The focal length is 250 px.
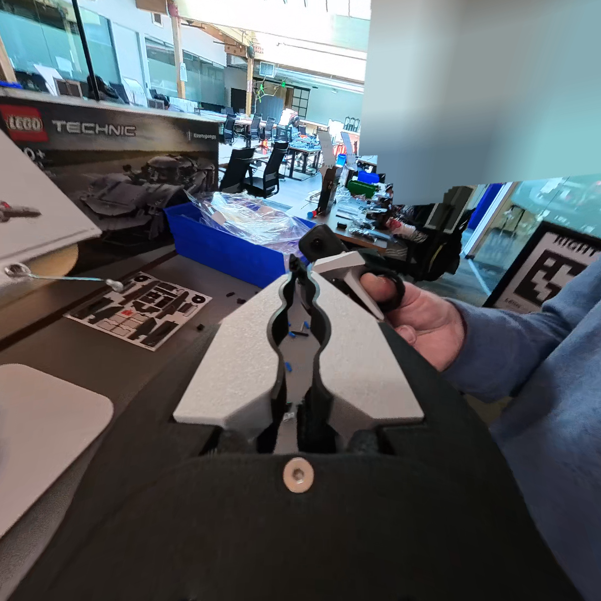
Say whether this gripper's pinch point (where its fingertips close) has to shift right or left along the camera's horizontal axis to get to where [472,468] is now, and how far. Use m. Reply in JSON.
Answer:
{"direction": "right", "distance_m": 0.037}

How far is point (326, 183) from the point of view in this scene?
1.812m

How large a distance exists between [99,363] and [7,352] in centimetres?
10.9

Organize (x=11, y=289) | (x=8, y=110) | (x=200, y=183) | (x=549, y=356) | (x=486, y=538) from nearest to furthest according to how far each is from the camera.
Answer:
(x=486, y=538) < (x=11, y=289) < (x=549, y=356) < (x=8, y=110) < (x=200, y=183)

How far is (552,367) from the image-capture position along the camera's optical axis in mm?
239

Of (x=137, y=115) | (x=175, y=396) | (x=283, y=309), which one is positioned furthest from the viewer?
(x=137, y=115)

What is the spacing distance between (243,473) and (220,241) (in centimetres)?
50.3

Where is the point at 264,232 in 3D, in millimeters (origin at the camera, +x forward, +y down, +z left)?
(510, -138, 72)

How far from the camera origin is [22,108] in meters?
0.322

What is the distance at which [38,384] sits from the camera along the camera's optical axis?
0.291m

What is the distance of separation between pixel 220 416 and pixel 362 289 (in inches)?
5.95

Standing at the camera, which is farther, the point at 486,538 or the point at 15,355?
the point at 15,355

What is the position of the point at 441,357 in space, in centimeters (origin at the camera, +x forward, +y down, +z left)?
(24.1, 5.5, -13.5)

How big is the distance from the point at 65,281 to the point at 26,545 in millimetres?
386

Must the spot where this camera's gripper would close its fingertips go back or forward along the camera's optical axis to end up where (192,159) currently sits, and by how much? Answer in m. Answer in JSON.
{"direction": "forward", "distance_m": 0.408}

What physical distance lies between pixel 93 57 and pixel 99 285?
7.291 m

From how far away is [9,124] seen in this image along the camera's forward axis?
320 millimetres

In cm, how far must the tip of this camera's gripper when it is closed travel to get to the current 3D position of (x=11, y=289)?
21.4

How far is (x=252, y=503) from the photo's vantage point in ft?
0.149

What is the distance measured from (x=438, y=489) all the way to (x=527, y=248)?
0.977m

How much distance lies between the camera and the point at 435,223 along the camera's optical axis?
1.618 m

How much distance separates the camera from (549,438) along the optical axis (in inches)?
8.25

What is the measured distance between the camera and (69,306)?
0.398m

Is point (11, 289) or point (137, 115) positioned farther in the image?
point (137, 115)

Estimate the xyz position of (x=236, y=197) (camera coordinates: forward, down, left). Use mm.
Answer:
(634, -259, 162)

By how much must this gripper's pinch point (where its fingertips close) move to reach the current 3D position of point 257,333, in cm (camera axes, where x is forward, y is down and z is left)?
(-6.2, 2.7, 1.5)
